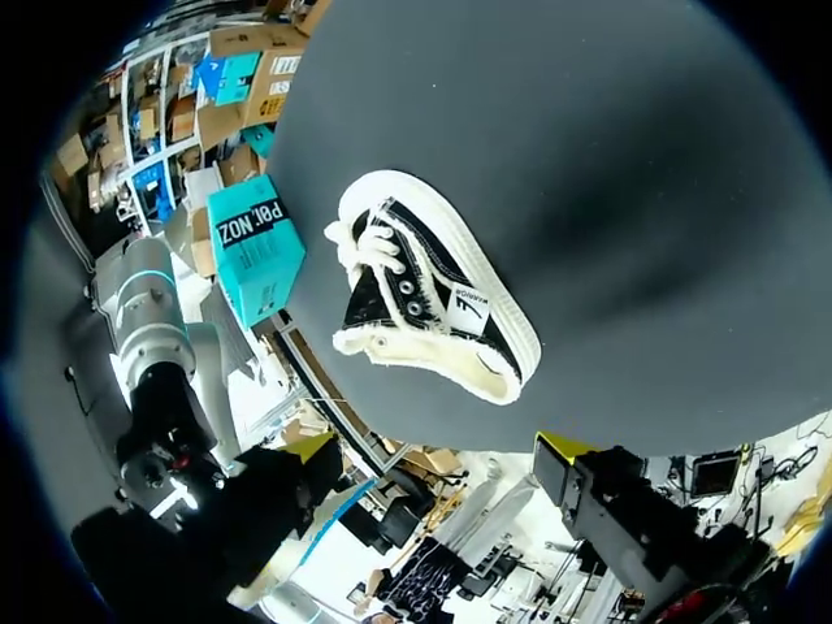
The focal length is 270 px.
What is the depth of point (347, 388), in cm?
69.4
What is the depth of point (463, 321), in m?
0.207
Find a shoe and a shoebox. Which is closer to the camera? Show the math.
Shoe: pixel (432, 308), depth ≈ 19.9 cm
Shoebox: pixel (258, 247), depth ≈ 40.1 cm
Comparison: 19.9 < 40.1
Closer: shoe
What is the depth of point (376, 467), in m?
1.348
